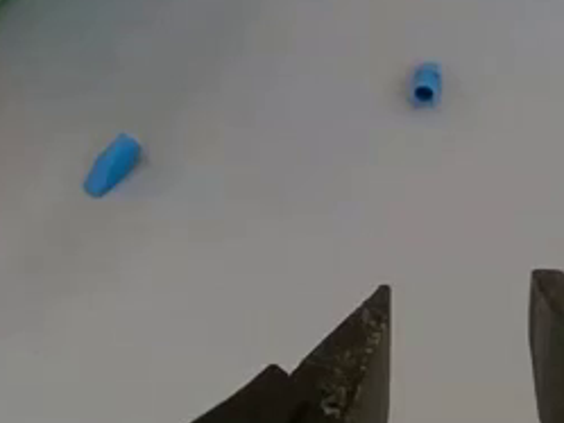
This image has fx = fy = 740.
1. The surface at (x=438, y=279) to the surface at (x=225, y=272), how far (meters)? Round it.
Roughly 0.07 m in a straight line.
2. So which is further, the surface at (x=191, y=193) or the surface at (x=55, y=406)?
I'd go with the surface at (x=191, y=193).
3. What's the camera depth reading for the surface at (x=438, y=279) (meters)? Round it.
About 0.25 m from the camera.
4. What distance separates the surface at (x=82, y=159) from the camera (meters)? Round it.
Looks like 0.29 m.
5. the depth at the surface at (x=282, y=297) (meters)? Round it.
About 0.25 m.
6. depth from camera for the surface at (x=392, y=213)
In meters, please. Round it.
The depth is 0.27 m.
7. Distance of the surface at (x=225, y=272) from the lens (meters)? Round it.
Approximately 0.26 m.
